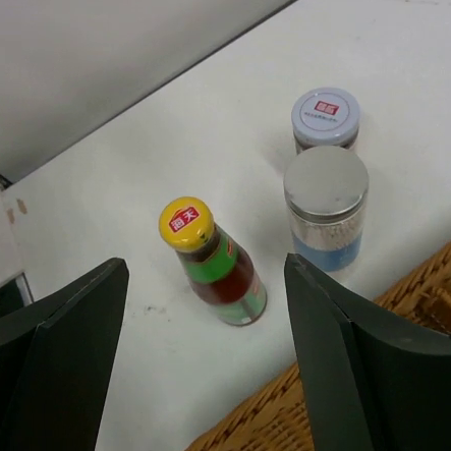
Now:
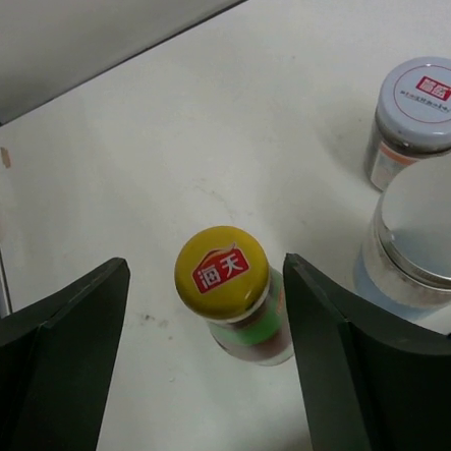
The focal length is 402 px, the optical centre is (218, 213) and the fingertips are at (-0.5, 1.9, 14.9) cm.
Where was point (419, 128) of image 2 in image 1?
[320, 135]
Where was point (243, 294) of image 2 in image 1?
[196, 231]
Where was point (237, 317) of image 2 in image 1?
[195, 248]
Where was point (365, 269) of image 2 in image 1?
[294, 233]
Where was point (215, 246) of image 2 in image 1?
[180, 207]
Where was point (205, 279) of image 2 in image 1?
[175, 225]
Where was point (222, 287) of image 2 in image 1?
[185, 228]
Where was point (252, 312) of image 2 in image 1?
[205, 245]
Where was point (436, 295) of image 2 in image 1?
[331, 232]
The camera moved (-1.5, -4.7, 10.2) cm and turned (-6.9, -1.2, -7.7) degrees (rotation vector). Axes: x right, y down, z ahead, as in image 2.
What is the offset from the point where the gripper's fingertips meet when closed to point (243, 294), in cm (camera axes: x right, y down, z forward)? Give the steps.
In image 1: (196, 231)
Lens distortion: small
Corrected for the turn = (196, 231) rotated by (6.9, 1.2, 7.7) degrees = (205, 180)
Disparity in y = 180 − 294 = -114 px
Pixels from centre = 180 − 213 = -33 px
Depth = (focal length × move down − pixels from centre × move ahead) / disparity = (402 × (-4.7) − (-33) × 10.2) / (-114) = (-1889.4 − (-336.6)) / (-114) = -1552.8 / (-114) = 13.6 cm
Right of the camera = (x − centre x) × depth / focal length = (243 − 218) × 13.6 / 402 = 0.8 cm
Down from the camera = (y − centre y) × depth / focal length = (294 − 213) × 13.6 / 402 = 2.7 cm
From the fingertips = (right, down, depth) − fingertips = (0.8, 2.7, 13.6) − (-0.5, 1.9, 14.9) = (1.3, 0.8, -1.3) cm
Between the fingers? yes
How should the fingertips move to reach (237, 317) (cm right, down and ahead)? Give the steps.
In image 1: (195, 248)
Lens distortion: small
Corrected for the turn = (195, 248) rotated by (6.9, 1.2, 7.7) degrees = (202, 197)
Disparity in y = 197 − 317 = -120 px
Pixels from centre = 197 − 213 = -16 px
Depth = (focal length × move down − pixels from centre × move ahead) / disparity = (402 × (-4.7) − (-16) × 10.2) / (-120) = (-1889.4 − (-163.2)) / (-120) = -1726.2 / (-120) = 14.4 cm
Right of the camera = (x − centre x) × depth / focal length = (237 − 218) × 14.4 / 402 = 0.7 cm
Down from the camera = (y − centre y) × depth / focal length = (317 − 213) × 14.4 / 402 = 3.7 cm
From the fingertips = (right, down, depth) − fingertips = (0.7, 3.7, 14.4) − (-0.5, 1.9, 14.9) = (1.2, 1.8, -0.5) cm
Between the fingers? yes
